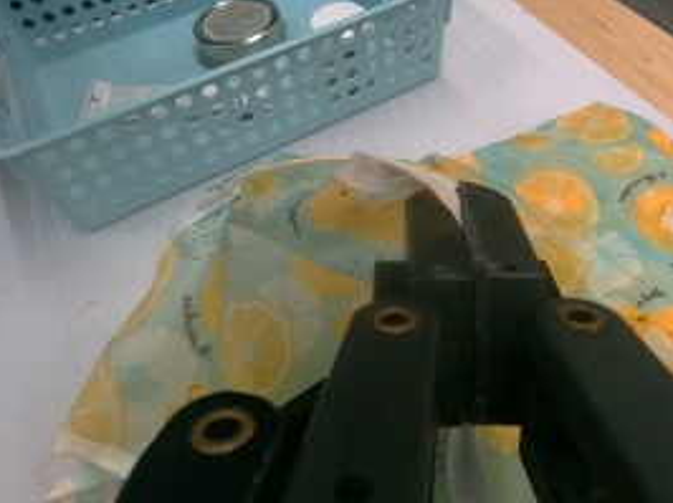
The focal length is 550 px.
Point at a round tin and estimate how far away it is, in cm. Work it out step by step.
Pixel: (239, 26)
Edge pixels: (198, 40), (280, 13)
Size in pixels = √((280 - 198)² + (40 - 13)²) = 86 px
Real size ≈ 6.5 cm
Depth = focal length × real size / size in pixels = 550 × 6.5 / 86 = 41.6 cm
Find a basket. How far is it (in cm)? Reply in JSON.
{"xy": [87, 24], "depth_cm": 43.9}
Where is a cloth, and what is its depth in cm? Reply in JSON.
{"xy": [651, 243], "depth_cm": 31.3}
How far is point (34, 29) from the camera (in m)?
0.421
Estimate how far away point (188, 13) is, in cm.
47.7
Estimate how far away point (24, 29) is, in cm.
41.7
